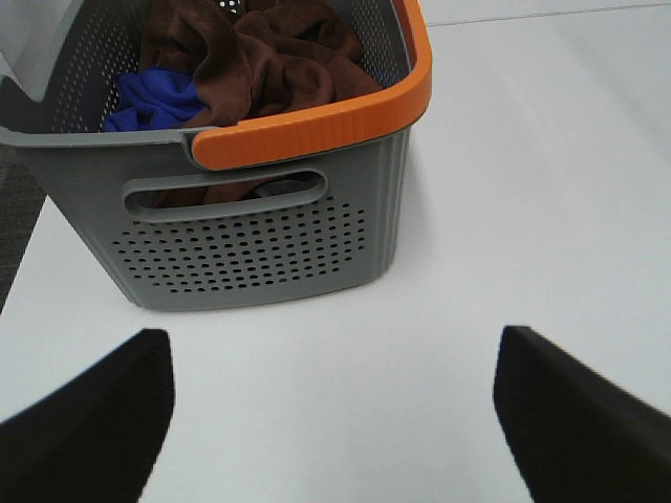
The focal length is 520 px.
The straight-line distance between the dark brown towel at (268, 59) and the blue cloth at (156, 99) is 11cm.
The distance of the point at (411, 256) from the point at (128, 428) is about 37cm.
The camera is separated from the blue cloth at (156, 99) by 47cm.
